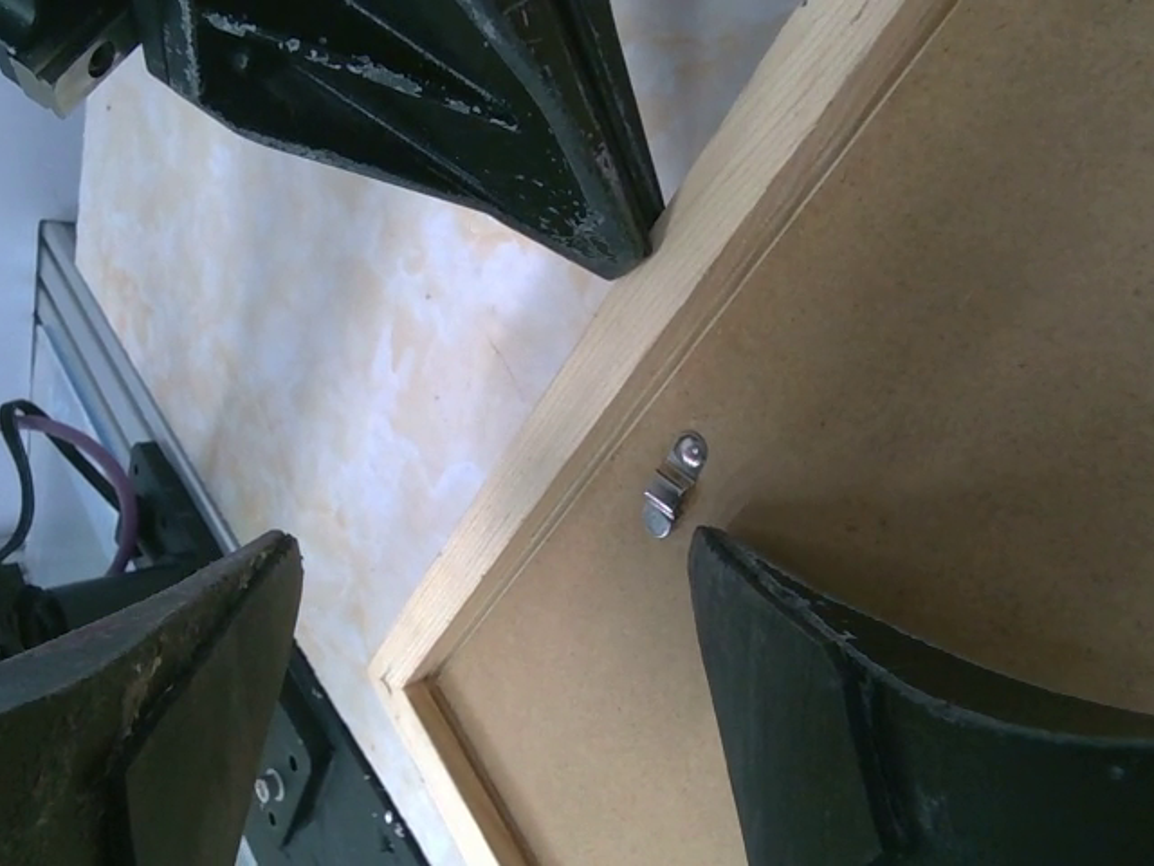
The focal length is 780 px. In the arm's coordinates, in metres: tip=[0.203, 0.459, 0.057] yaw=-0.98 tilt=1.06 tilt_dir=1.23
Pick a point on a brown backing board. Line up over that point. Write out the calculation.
Brown backing board: at (974, 386)
Going straight down, the gripper lands at: (601, 524)
Offset right in the picture ~ 0.073 m
Offset up in the picture ~ 0.032 m
Picture right, in the arm's axes = (cos(yaw), sin(yaw)) = (cos(-0.98), sin(-0.98)) = (0.557, -0.830)
Picture up, in the arm's axes = (-sin(yaw), cos(yaw)) = (0.830, 0.557)
Move = offset right * picture right + offset up * picture up = 0.073 * (0.557, -0.830) + 0.032 * (0.830, 0.557) = (0.067, -0.043) m
Target = tip + move = (0.203, 0.459) + (0.067, -0.043) = (0.270, 0.416) m
Length of the move = sqrt(0.067**2 + (-0.043)**2) = 0.080 m
Already lined up (within 0.02 m)? 0.080 >= 0.02, so no
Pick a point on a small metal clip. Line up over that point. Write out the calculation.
Small metal clip: at (677, 473)
Going straight down, the gripper lands at: (601, 524)
Offset right in the picture ~ 0.020 m
Offset up in the picture ~ 0.013 m
Picture right, in the arm's axes = (cos(yaw), sin(yaw)) = (cos(-0.98), sin(-0.98)) = (0.557, -0.830)
Picture up, in the arm's axes = (-sin(yaw), cos(yaw)) = (0.830, 0.557)
Move = offset right * picture right + offset up * picture up = 0.020 * (0.557, -0.830) + 0.013 * (0.830, 0.557) = (0.022, -0.009) m
Target = tip + move = (0.203, 0.459) + (0.022, -0.009) = (0.225, 0.450) m
Length of the move = sqrt(0.022**2 + (-0.009)**2) = 0.024 m
Already lined up (within 0.02 m)? 0.024 >= 0.02, so no
